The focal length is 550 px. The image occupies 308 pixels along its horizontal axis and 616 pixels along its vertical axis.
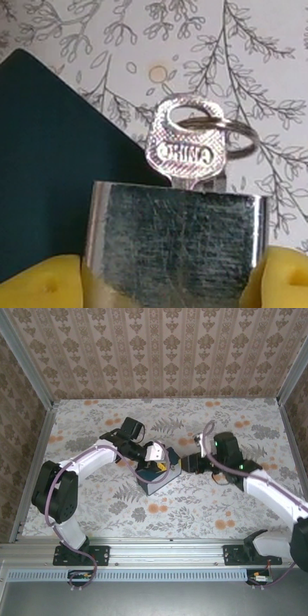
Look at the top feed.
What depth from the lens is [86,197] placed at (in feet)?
0.356

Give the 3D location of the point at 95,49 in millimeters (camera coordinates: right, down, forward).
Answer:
(-29, -52, 270)

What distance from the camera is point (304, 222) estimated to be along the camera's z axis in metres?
0.226

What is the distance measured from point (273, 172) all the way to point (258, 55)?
57 millimetres

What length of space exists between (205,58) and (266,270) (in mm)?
183

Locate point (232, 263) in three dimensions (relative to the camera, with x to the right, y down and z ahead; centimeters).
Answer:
(1.2, 1.7, 8.7)

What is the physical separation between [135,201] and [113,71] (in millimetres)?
182

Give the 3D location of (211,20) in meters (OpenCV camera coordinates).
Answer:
(0.028, -0.066, 0.263)

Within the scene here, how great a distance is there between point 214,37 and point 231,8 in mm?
18

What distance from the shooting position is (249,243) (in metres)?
0.087

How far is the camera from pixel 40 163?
11.3cm

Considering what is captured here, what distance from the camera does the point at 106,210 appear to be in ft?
0.294

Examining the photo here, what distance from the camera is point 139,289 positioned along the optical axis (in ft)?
0.285

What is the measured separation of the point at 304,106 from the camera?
0.791 feet

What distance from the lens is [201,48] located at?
0.259m

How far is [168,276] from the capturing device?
0.087 metres
